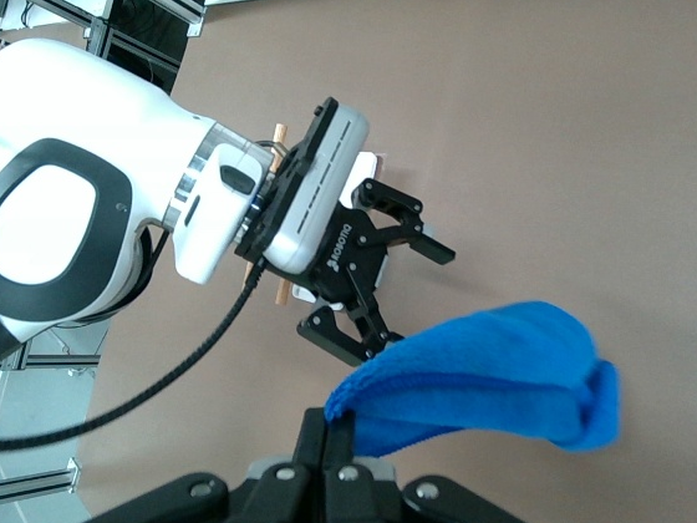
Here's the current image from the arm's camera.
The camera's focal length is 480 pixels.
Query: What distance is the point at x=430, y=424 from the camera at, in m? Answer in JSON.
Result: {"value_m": 0.174}
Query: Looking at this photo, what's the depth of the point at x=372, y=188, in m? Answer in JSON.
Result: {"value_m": 0.422}
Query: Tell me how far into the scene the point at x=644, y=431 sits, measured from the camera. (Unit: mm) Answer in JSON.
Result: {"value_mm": 453}
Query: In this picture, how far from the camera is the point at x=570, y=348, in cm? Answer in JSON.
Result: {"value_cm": 20.9}
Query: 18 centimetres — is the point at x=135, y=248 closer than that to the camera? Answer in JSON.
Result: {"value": false}
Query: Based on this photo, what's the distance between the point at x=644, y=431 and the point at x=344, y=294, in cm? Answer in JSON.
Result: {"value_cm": 32.8}
